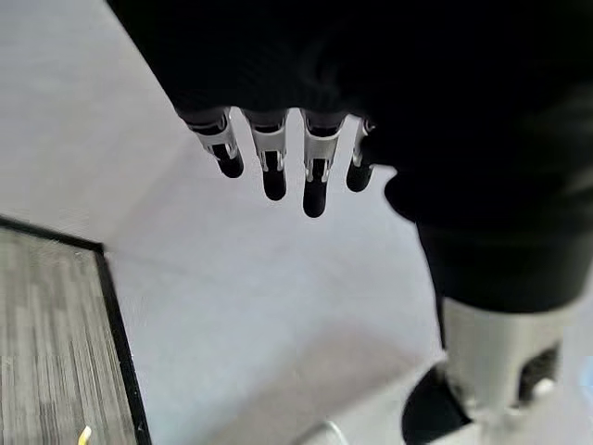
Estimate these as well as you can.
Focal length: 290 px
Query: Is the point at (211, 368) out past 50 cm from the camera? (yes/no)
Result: yes
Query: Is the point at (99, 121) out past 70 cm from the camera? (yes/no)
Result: yes
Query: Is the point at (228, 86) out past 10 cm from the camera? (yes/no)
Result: no
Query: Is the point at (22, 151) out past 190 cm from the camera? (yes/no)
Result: no
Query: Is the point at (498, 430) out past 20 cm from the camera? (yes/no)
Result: no
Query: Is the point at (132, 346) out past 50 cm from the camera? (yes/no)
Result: yes
